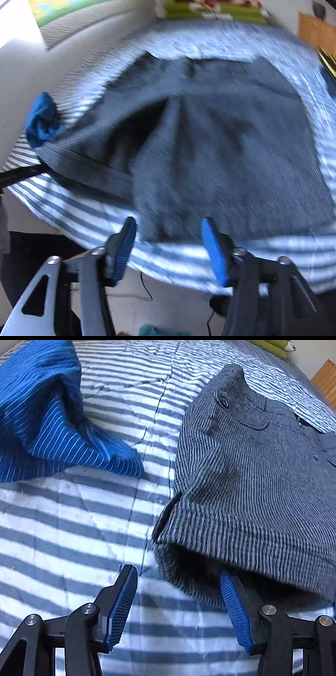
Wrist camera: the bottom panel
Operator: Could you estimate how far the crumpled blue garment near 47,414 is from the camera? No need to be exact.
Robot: 114mm
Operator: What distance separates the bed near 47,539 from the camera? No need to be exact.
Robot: 118mm
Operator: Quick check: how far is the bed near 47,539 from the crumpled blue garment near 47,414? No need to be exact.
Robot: 87mm
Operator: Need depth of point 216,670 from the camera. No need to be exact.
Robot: 106mm
